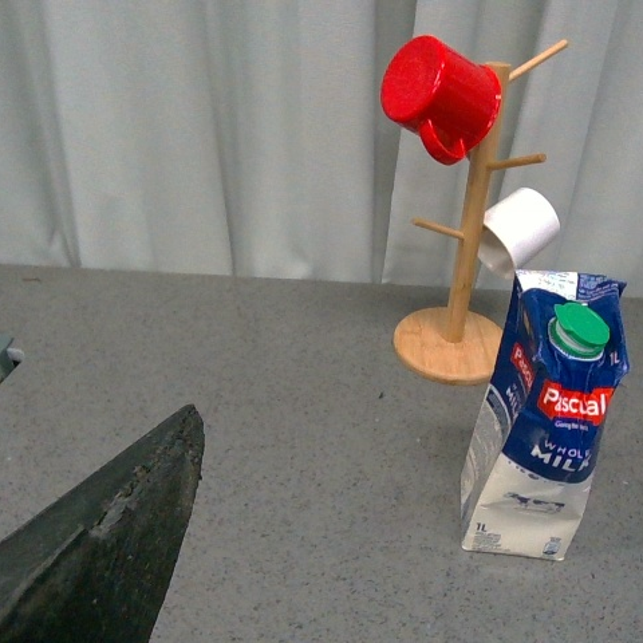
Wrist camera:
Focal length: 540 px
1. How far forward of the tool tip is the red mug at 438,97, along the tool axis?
13.4in
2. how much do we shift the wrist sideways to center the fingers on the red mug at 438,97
Right by 1.5in
